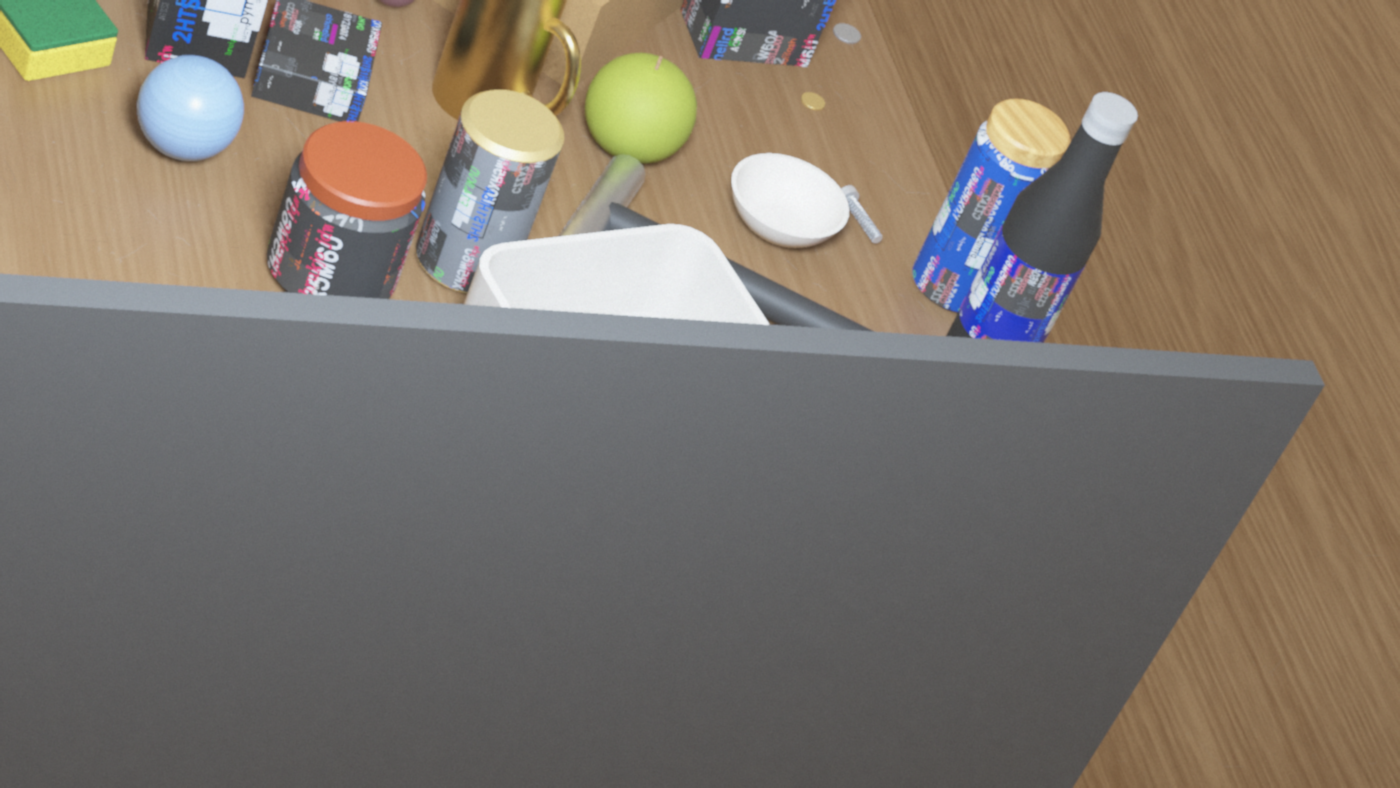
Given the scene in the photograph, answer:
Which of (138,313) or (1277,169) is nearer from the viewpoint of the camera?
(138,313)

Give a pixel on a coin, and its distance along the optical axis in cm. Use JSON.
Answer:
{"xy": [847, 33], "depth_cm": 235.8}

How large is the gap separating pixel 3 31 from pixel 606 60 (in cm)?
43.1

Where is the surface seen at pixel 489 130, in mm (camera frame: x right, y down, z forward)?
(-129, -162, 1947)

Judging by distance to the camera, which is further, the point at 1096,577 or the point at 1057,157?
the point at 1057,157

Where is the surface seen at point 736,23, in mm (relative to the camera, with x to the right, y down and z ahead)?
(26, -264, 2264)

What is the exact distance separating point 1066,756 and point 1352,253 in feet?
6.880

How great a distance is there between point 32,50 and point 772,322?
50.7cm

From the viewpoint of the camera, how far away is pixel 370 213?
1913mm

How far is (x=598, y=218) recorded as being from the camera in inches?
81.69

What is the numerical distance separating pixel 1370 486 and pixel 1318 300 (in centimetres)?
32.1

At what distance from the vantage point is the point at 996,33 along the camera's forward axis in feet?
13.500

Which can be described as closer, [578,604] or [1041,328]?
[578,604]

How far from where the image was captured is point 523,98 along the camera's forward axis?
1981mm

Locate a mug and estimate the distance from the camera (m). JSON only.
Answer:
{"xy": [503, 51], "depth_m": 2.100}

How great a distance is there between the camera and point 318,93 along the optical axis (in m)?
2.087

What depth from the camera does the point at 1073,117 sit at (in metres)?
4.034

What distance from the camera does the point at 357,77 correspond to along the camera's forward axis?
82.47 inches

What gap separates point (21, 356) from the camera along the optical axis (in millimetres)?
1569
